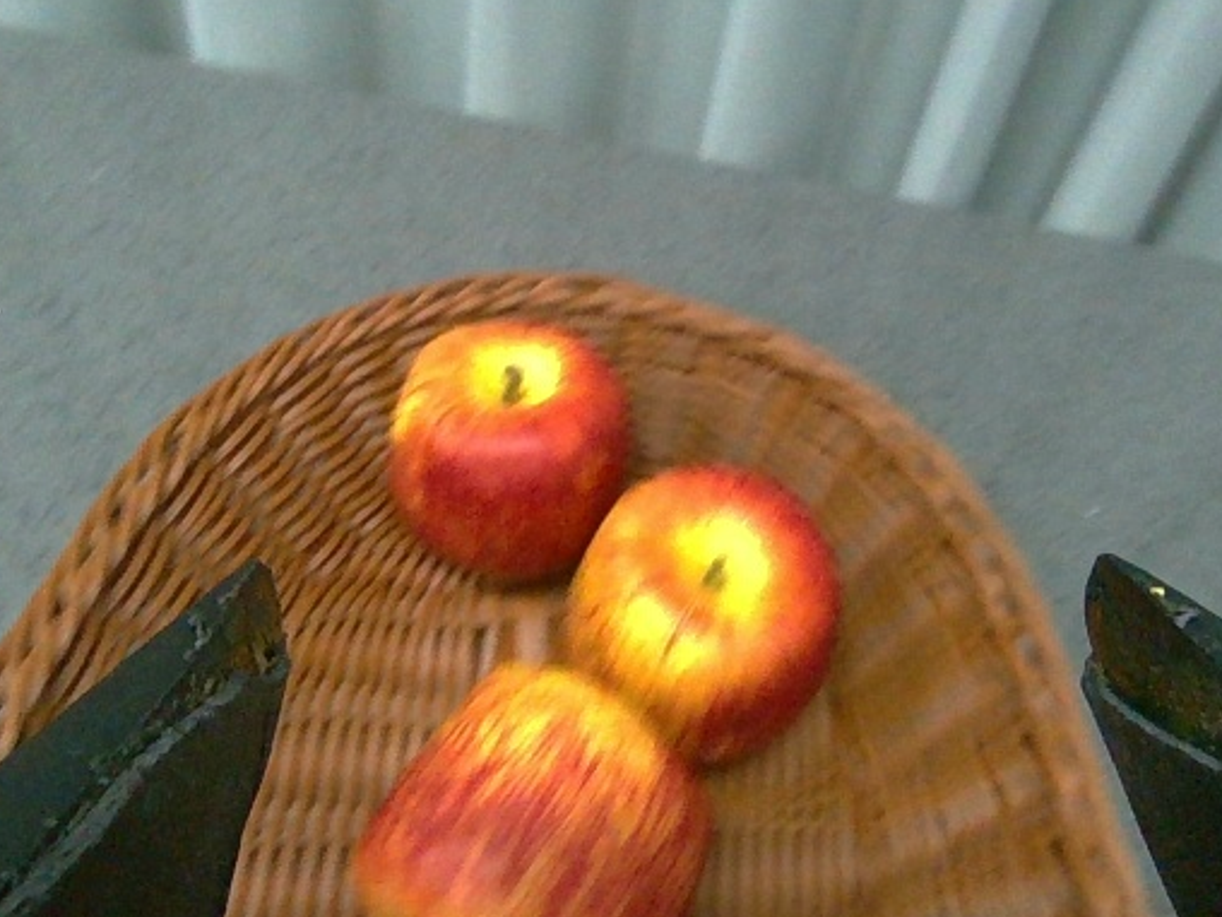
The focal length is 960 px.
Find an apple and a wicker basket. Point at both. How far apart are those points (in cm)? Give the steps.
Apple: pixel (544, 814), depth ≈ 17.9 cm
Wicker basket: pixel (934, 800), depth ≈ 23.1 cm
Gap across the image ≈ 9.5 cm
Depth gap = 23.1 − 17.9 = 5.2 cm
Distance = √(gap across the image² + depth gap²) = √(9.5² + 5.2²) = 10.8 cm
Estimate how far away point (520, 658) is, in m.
0.274
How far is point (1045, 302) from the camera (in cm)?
46.0
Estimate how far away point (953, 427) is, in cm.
38.5
